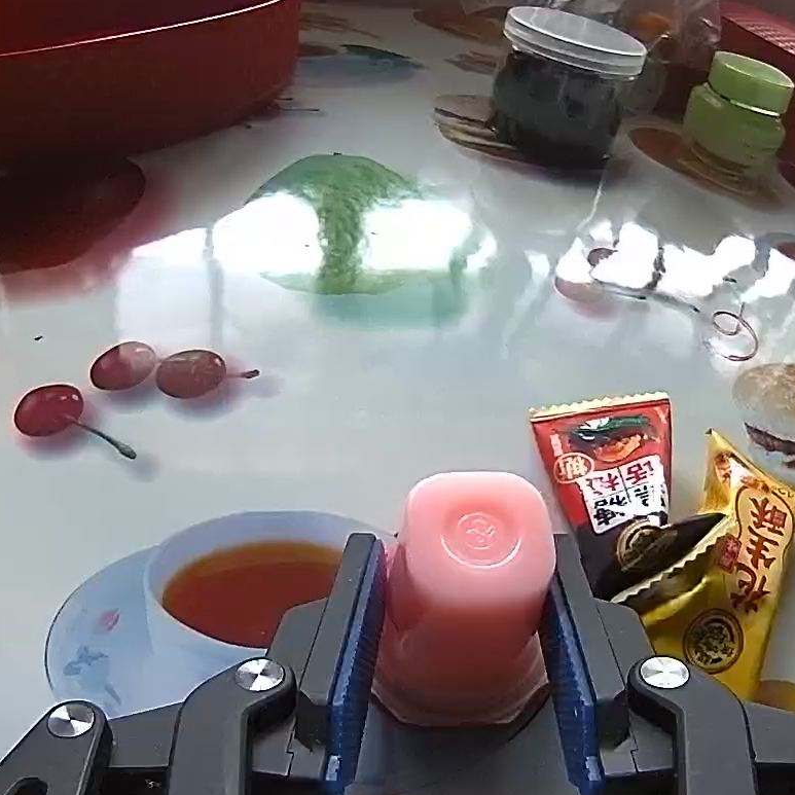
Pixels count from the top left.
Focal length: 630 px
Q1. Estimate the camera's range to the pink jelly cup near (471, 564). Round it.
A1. 10 centimetres

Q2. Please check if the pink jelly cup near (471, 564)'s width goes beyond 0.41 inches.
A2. yes

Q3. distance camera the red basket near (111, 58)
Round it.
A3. 19 centimetres

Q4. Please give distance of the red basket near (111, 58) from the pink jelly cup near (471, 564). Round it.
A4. 23 centimetres

